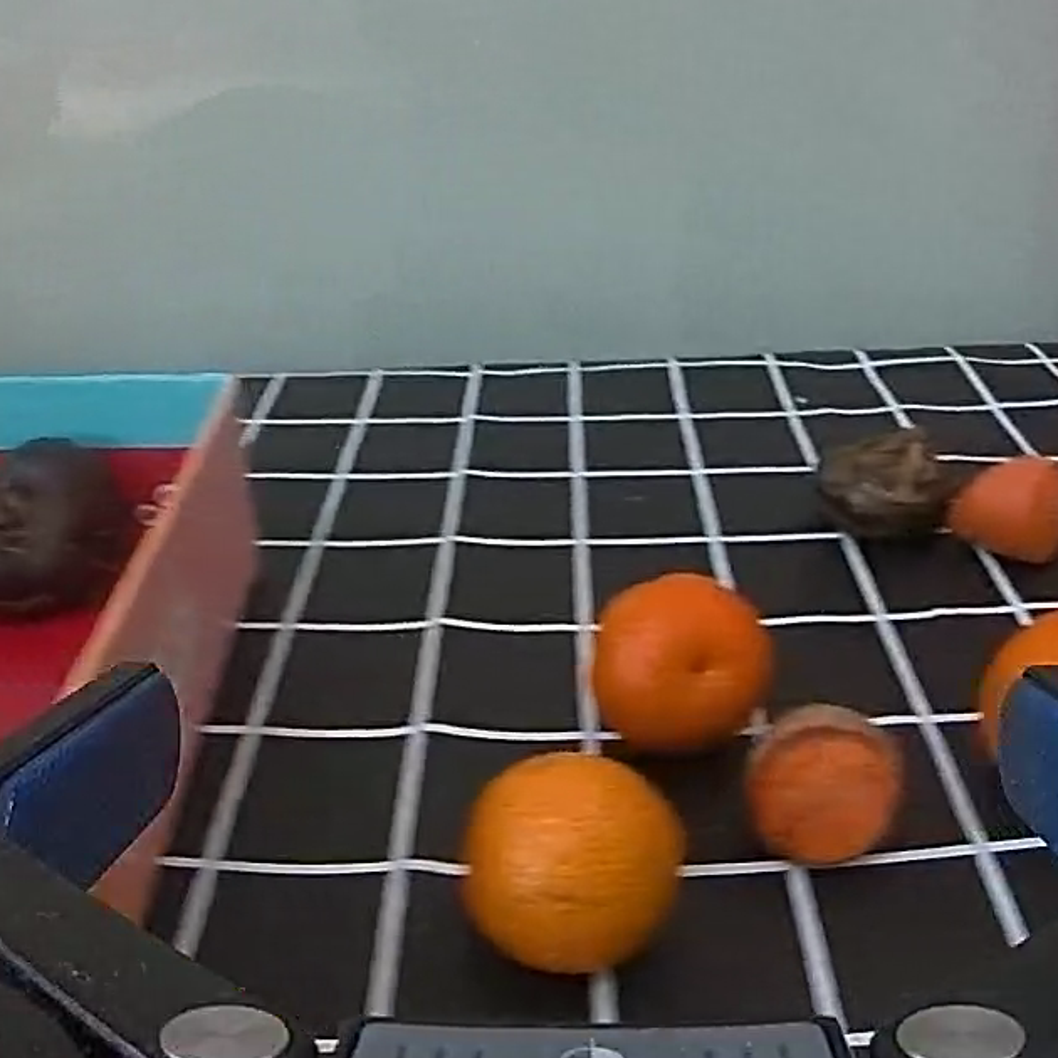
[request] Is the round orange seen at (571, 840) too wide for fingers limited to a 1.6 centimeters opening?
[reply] Yes
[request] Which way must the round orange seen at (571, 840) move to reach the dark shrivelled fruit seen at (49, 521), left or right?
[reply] Left
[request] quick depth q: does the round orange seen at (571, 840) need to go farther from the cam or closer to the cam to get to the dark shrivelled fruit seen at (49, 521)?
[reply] Farther
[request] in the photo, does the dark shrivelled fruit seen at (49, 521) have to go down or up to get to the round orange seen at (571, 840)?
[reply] Down
